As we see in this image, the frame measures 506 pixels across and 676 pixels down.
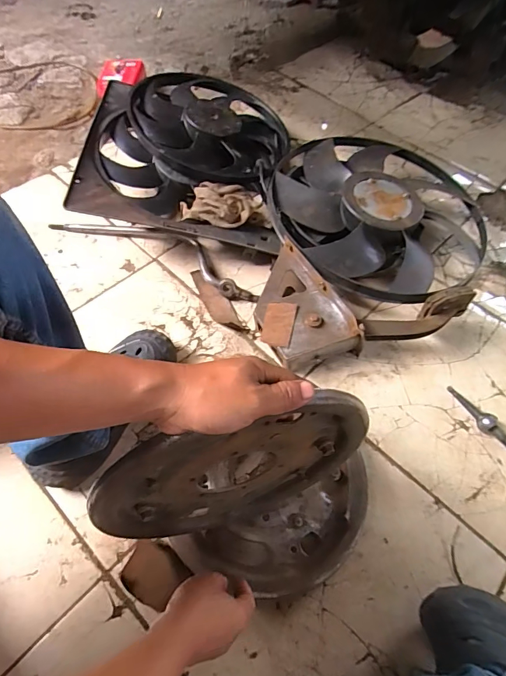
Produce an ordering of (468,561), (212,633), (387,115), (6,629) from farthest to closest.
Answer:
(387,115) → (468,561) → (6,629) → (212,633)

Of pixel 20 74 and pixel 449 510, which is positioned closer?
pixel 449 510

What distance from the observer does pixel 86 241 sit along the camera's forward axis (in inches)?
32.83

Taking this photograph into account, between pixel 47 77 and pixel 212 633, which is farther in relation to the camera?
pixel 47 77

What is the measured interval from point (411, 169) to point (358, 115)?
0.215 metres

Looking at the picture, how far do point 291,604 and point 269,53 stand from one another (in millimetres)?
1369

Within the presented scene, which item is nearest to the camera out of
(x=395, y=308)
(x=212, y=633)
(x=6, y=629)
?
(x=212, y=633)

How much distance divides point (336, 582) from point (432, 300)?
0.453m

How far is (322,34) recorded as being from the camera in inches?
47.43

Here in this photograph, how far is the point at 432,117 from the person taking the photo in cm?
105.7

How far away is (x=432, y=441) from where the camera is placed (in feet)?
2.094

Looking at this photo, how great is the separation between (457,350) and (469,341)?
3.2cm

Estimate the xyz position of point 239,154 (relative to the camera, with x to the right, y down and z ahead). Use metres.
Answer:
(-0.031, -0.413, 0.893)

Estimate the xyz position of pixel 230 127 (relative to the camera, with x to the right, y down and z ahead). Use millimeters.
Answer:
(-49, -458, 861)

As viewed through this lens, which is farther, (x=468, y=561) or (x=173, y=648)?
(x=468, y=561)

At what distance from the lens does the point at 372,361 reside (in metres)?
0.712

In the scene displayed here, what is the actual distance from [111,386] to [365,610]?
481 mm

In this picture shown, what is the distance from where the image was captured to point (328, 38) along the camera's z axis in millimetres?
1189

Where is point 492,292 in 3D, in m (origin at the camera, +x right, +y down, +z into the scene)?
(0.483, -0.091, 0.798)

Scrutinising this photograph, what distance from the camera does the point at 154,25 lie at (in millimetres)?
1259

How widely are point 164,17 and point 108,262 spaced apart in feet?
3.250

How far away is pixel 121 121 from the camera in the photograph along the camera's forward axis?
0.859m

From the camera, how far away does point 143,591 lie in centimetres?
51.7
